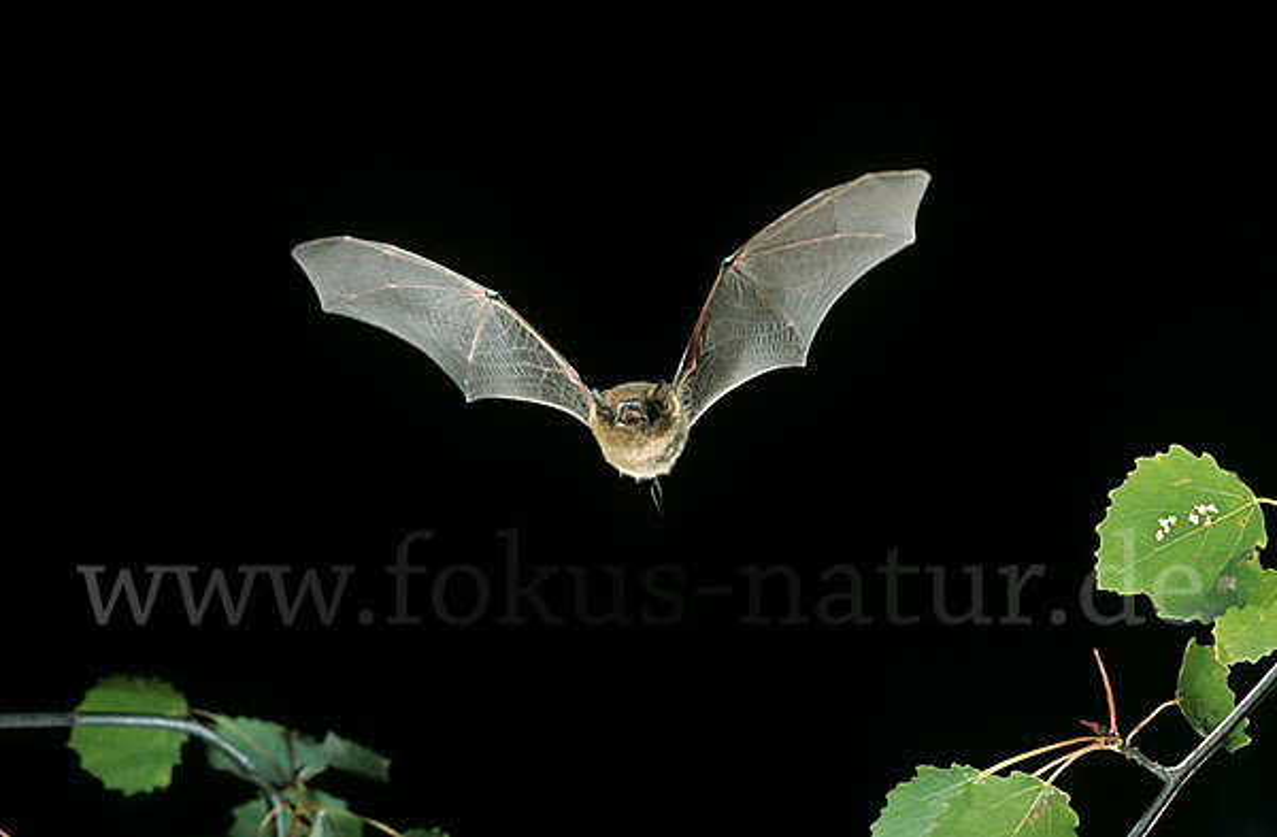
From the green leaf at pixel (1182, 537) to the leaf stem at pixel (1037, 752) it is 7 centimetres.
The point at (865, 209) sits 66 centimetres from the camera.
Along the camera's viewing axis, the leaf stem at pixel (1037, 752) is 48 centimetres out.
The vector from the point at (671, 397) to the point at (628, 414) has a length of 2 centimetres.
